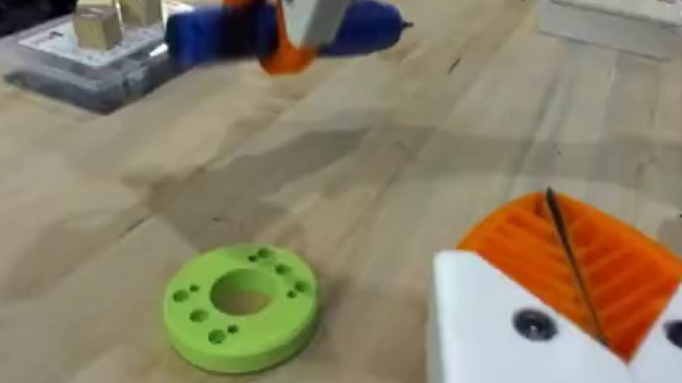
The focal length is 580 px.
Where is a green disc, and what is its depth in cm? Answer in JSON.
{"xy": [240, 294], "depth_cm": 35.2}
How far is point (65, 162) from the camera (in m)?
0.447
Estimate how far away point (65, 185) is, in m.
0.426
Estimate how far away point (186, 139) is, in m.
0.491
